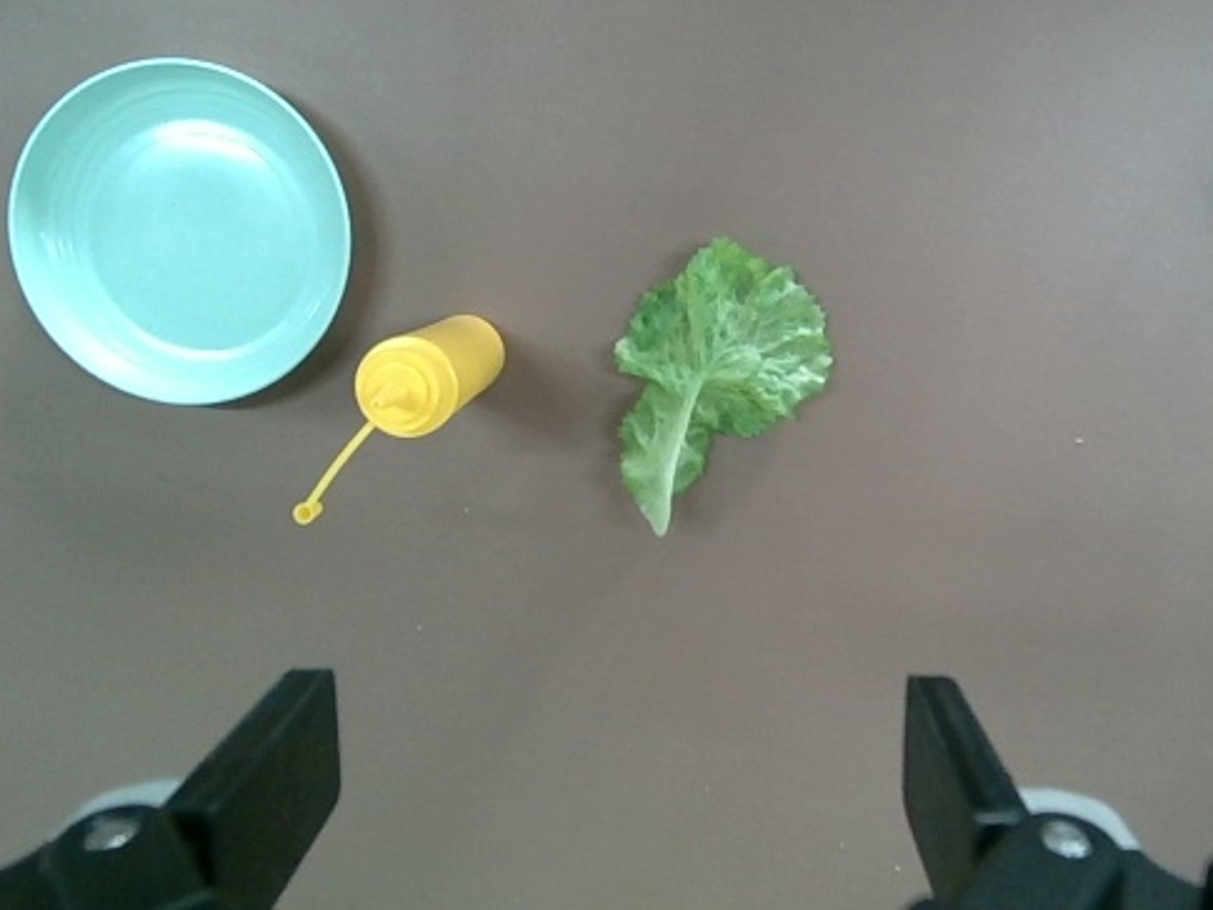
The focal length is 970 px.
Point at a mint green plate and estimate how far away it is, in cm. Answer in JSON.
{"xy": [178, 206], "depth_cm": 57.4}
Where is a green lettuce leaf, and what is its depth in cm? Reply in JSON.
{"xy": [729, 348], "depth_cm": 57.0}
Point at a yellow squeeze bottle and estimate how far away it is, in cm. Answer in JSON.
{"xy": [423, 373], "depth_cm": 44.2}
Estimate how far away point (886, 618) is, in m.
0.609
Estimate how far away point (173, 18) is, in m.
0.567
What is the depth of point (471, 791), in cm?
62.4
